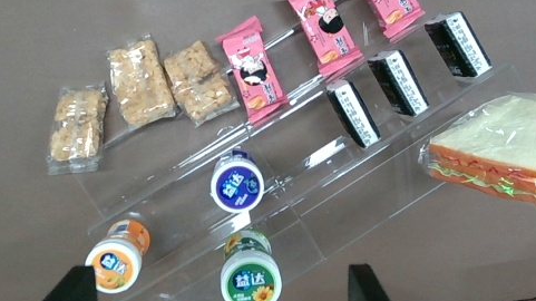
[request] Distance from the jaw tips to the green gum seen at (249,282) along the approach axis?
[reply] 21.7 centimetres.
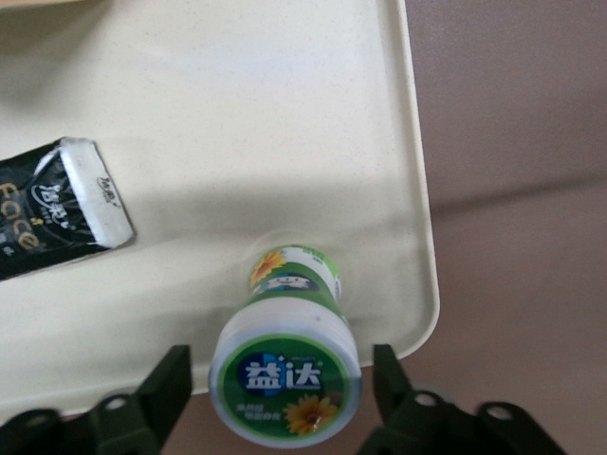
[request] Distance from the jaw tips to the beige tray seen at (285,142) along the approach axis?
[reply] 4.0 centimetres.
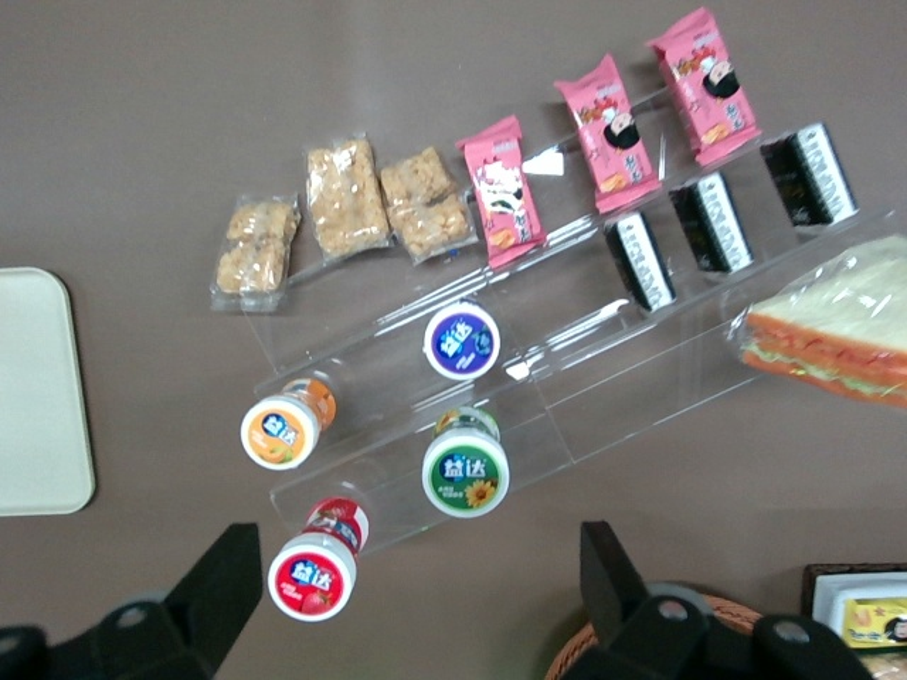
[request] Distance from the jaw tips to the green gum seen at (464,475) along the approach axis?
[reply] 18.2 centimetres.
